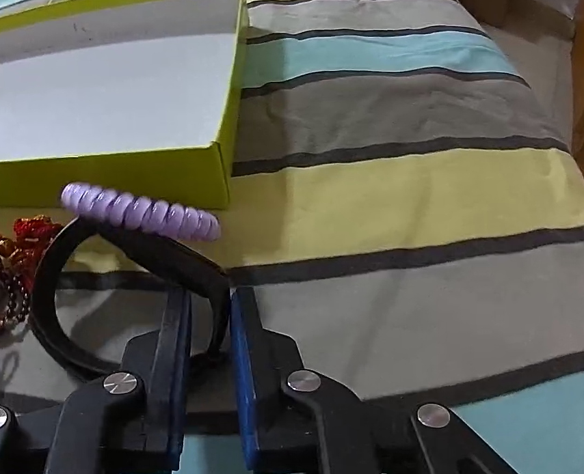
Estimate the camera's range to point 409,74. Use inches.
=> That's 8 inches.
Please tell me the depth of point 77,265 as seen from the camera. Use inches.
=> I'd estimate 6 inches.
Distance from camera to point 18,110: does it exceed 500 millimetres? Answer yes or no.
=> No
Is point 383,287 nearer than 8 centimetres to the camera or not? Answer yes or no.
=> No
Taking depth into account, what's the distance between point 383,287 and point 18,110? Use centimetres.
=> Estimated: 22 centimetres.
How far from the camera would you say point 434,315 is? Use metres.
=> That's 0.14 metres.
